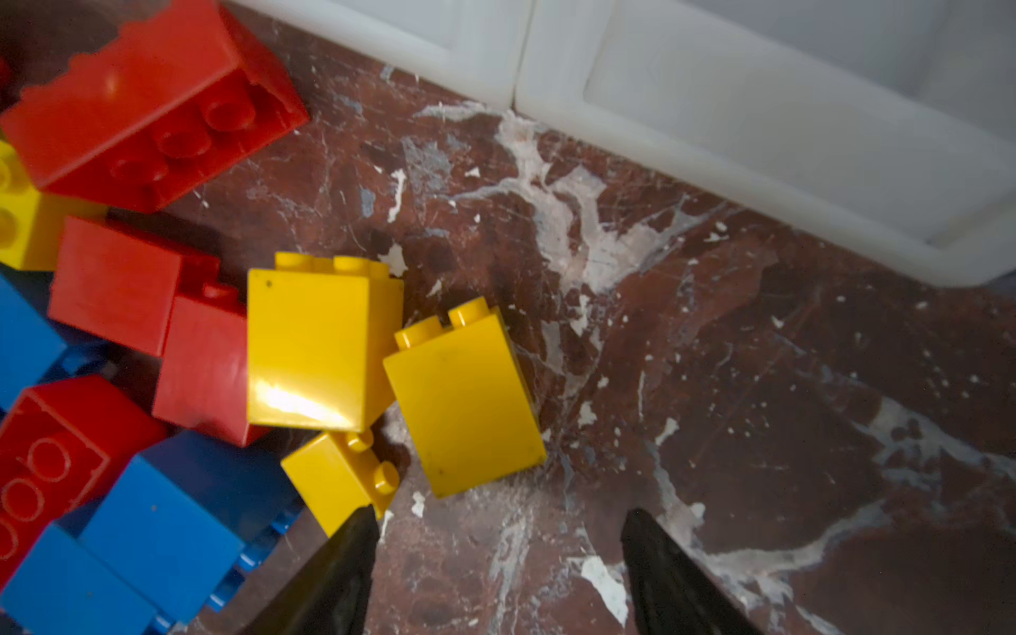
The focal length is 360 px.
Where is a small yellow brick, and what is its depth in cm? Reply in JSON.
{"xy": [337, 478], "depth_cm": 11.3}
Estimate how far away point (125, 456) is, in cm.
11.2
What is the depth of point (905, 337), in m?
0.12
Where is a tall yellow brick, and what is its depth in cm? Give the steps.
Location: (464, 396)
Opposite edges: (405, 420), (523, 375)
Span in the image = sqrt((523 - 405)^2 + (420 - 375)^2) = 126 px
Actual span ≈ 3.3 cm
Depth = focal length * actual span / span in the image = 360 * 3.3 / 126 = 9.4 cm
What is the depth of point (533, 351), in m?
0.12
